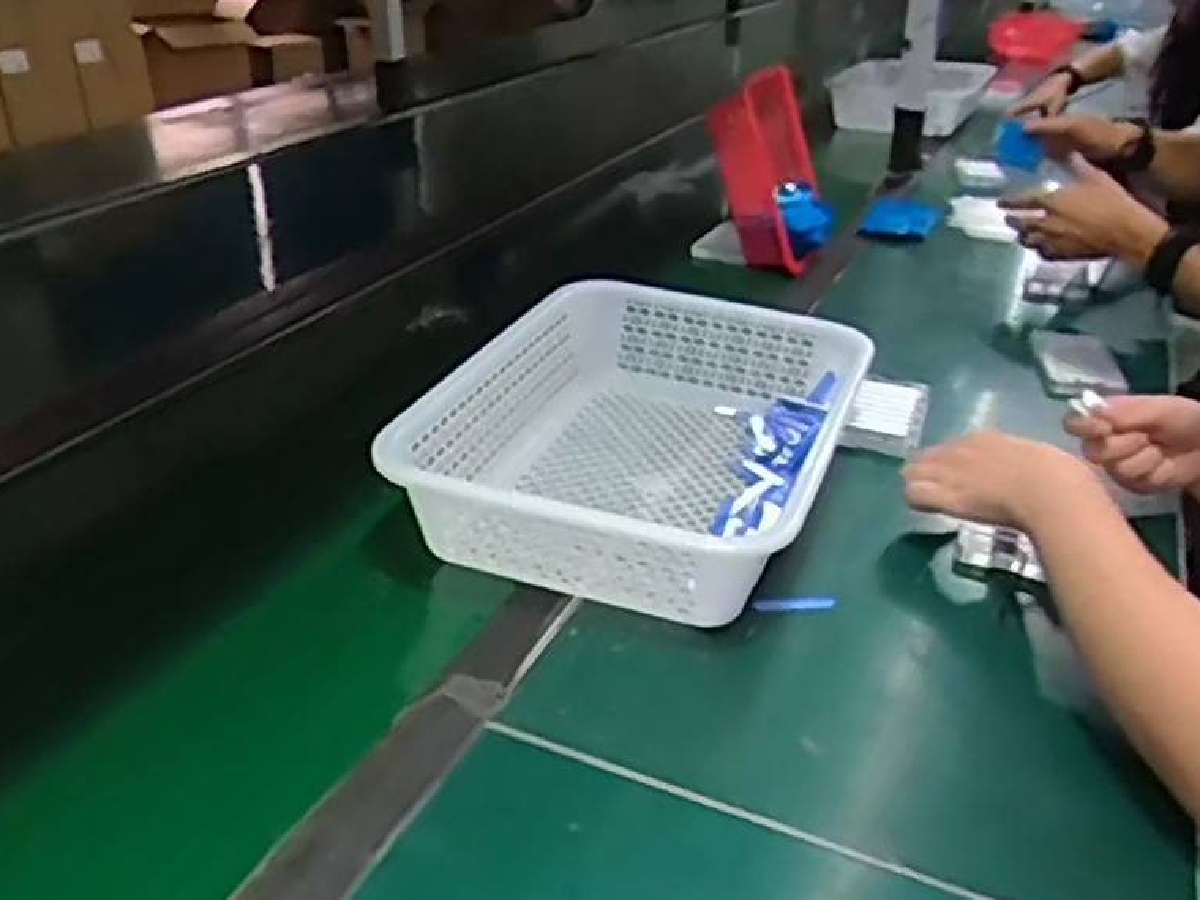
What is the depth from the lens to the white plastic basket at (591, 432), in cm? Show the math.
Opposite edges: (386, 425), (800, 532)
Physical size parallel to the image plane ≈ 30.8 cm
Apparent size = sqrt((800 - 386)^2 + (532 - 425)^2) = 428 px
Focal length ≈ 1070 px
Depth = focal length * physical size / apparent size = 1070 * 30.8 / 428 = 77.0 cm
